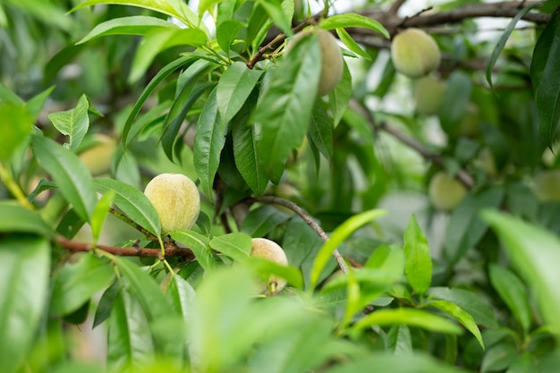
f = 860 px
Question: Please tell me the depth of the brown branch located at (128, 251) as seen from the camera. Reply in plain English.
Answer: Approximately 0.578 metres.

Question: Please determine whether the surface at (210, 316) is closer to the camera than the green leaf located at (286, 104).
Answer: Yes.

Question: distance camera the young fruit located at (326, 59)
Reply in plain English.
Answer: Maybe 0.577 metres.

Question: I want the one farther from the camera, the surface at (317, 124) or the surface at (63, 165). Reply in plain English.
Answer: the surface at (317, 124)

